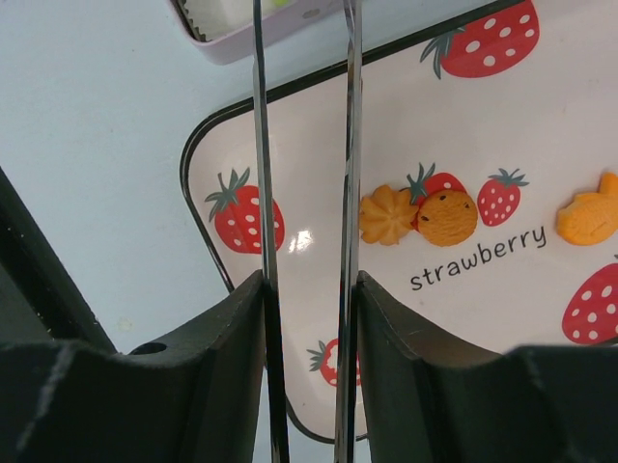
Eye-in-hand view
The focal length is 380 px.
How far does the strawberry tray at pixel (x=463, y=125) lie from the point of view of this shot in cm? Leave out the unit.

25.7

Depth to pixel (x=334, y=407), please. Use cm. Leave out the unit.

30.3

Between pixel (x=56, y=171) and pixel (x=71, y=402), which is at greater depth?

pixel (x=56, y=171)

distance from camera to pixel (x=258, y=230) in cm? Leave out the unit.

26.6

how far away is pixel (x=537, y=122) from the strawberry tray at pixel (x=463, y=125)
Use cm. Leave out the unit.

5.3

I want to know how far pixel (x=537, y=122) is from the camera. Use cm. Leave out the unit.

26.0

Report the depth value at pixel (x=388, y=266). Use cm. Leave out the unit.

27.9

